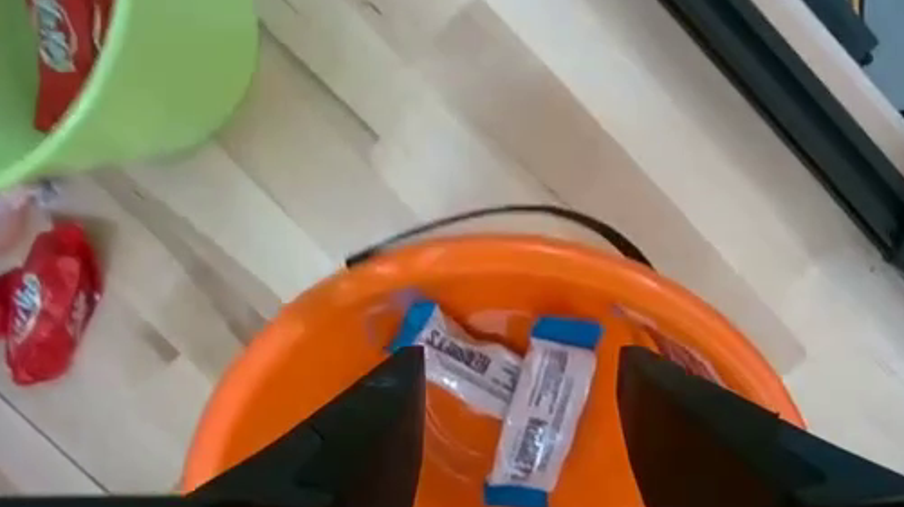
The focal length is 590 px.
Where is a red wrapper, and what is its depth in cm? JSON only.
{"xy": [53, 287], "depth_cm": 26.8}
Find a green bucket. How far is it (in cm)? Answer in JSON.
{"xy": [172, 71], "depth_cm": 18.5}
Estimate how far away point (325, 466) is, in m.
0.062
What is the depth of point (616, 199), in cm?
26.5
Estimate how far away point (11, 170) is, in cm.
15.9
